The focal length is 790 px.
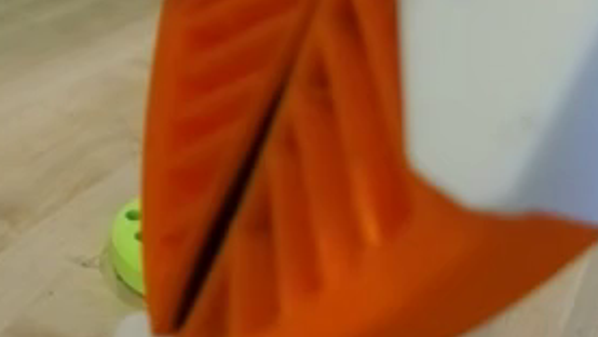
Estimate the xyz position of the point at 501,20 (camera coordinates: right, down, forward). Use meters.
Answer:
(0.021, -0.015, 0.080)

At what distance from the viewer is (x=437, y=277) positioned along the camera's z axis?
9.2 cm

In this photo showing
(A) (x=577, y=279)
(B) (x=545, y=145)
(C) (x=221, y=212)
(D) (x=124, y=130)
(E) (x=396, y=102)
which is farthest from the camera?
(D) (x=124, y=130)

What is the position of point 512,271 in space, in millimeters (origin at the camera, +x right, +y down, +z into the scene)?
(26, 13, 95)

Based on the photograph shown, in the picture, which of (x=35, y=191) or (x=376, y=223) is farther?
(x=35, y=191)

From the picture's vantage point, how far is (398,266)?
0.310 ft

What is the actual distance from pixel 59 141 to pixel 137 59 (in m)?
0.137

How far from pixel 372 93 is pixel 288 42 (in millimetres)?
24

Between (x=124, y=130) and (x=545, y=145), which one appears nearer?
(x=545, y=145)

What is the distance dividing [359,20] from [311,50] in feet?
0.033

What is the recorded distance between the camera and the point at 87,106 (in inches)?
22.02

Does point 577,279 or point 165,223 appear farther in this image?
point 577,279

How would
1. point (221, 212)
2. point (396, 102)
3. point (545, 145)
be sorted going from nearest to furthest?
point (545, 145) → point (396, 102) → point (221, 212)

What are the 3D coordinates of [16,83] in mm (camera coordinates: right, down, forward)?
(-202, -60, 574)

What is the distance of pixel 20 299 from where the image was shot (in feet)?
1.277

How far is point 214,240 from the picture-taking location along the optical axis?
0.438ft

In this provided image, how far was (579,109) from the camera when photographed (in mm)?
75

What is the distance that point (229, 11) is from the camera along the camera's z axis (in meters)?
0.134

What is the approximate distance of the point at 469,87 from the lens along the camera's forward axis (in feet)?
0.268

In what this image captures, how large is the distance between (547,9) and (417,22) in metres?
0.016

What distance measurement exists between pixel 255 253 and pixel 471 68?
48mm

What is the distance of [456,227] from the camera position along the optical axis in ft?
0.289
